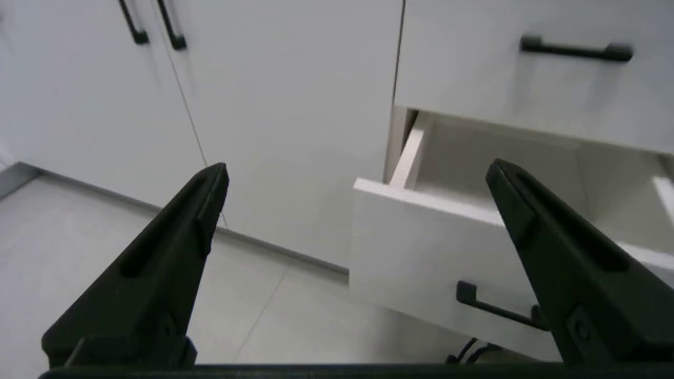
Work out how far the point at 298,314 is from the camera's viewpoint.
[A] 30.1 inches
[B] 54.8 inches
[A]
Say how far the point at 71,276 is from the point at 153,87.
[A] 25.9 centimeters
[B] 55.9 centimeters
[B]
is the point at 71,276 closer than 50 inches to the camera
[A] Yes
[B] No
[A]
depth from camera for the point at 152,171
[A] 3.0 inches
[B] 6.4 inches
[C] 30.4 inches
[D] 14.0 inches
[C]
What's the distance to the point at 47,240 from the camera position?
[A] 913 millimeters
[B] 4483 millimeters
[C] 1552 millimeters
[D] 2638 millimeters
[A]
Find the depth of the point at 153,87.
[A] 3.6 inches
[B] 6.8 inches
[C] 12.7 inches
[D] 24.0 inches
[D]
